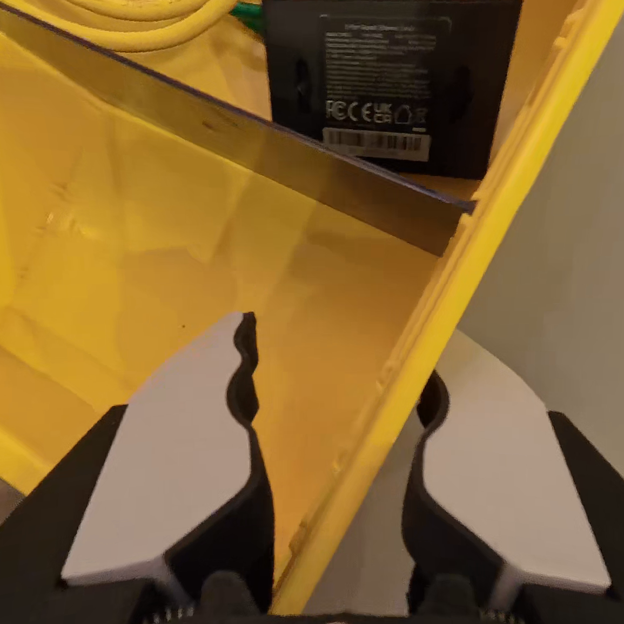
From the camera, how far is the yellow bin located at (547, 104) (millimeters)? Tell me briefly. Depth: 84 mm.
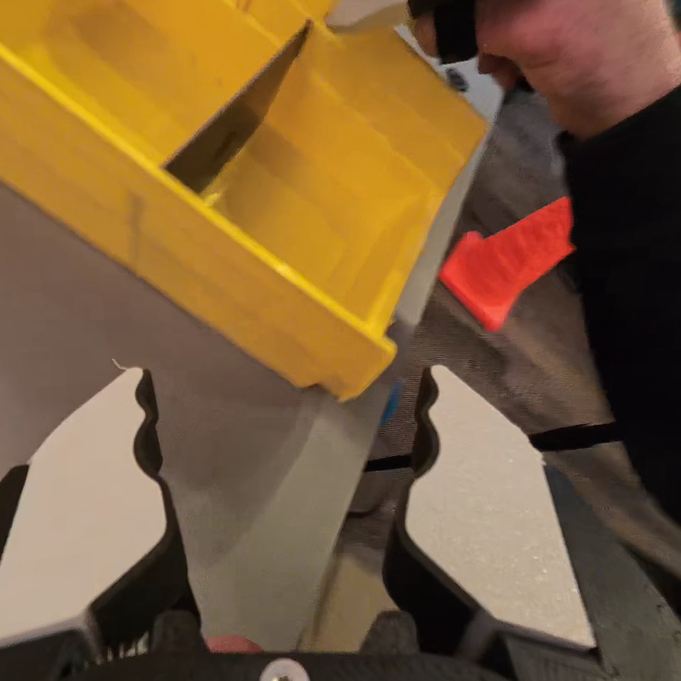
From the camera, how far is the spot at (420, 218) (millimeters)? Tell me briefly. Depth: 330 mm.
